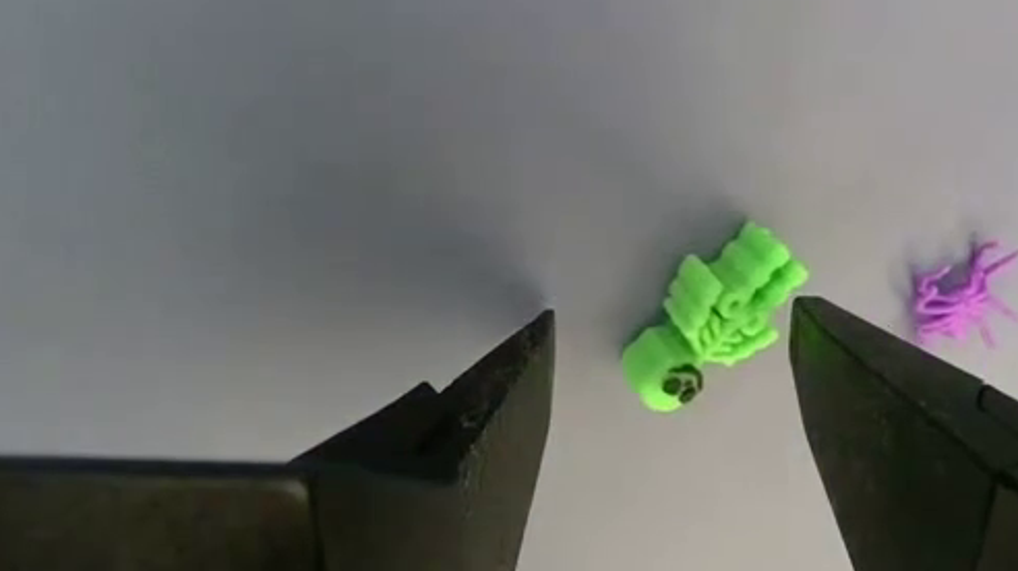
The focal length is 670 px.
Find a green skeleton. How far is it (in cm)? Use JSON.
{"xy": [714, 317], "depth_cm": 11.1}
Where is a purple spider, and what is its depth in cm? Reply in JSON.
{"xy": [965, 290], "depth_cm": 14.4}
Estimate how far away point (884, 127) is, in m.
0.121
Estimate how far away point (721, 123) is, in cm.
10.7
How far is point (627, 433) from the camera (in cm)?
13.3
